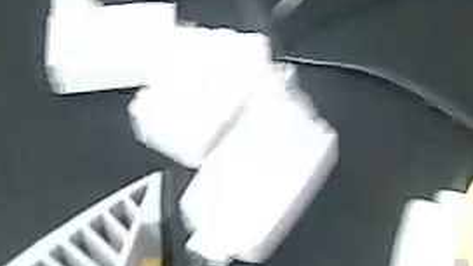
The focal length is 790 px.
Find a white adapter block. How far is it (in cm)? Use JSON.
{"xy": [204, 80], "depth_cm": 27.5}
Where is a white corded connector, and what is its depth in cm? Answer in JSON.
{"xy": [266, 169], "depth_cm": 25.3}
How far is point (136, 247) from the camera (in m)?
0.106
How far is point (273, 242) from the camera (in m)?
0.253
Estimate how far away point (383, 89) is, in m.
0.295
